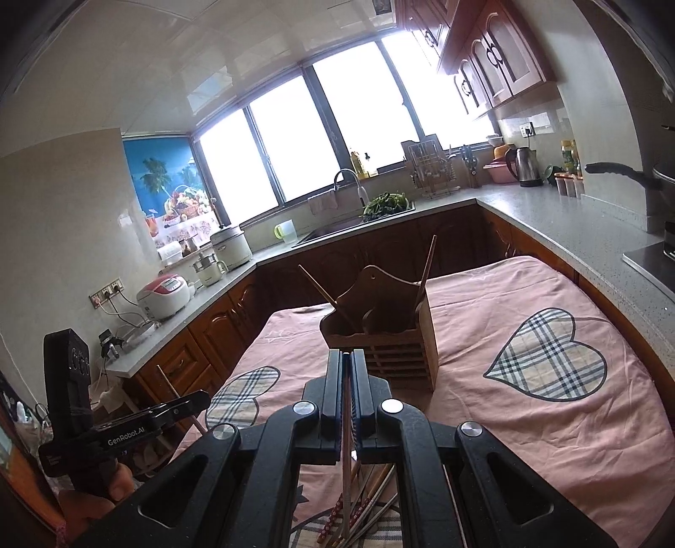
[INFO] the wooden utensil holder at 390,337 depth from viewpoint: 33.1 centimeters
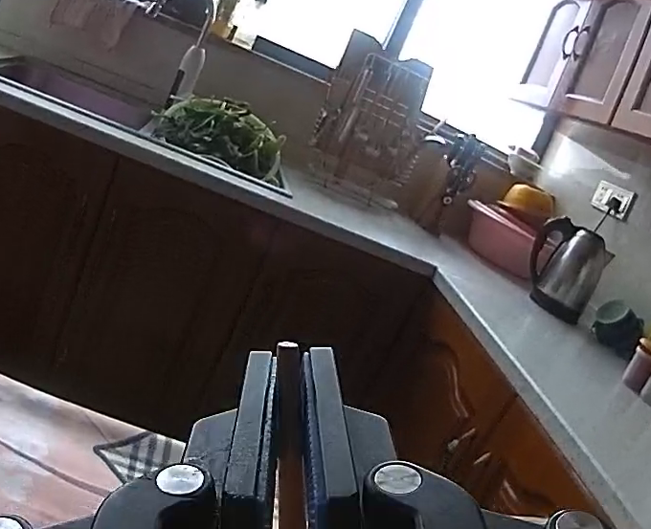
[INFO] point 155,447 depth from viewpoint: 44.9 centimeters
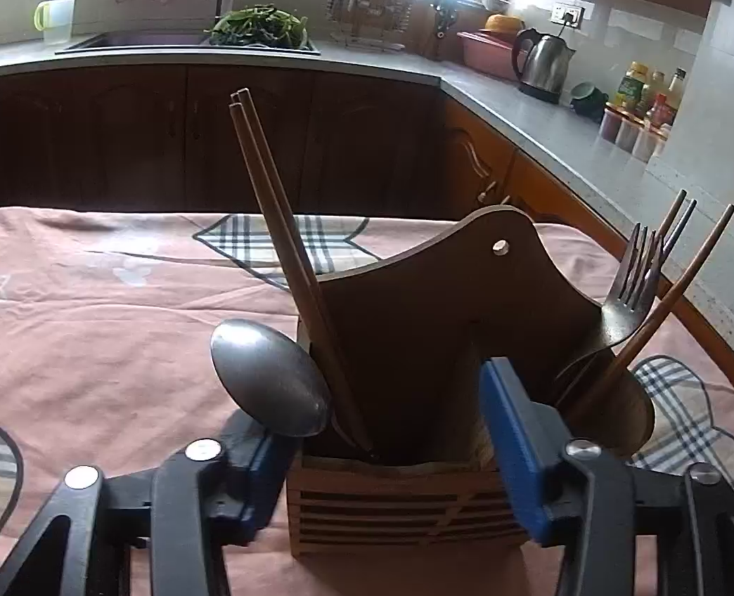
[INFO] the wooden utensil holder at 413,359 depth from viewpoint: 18.4 centimeters
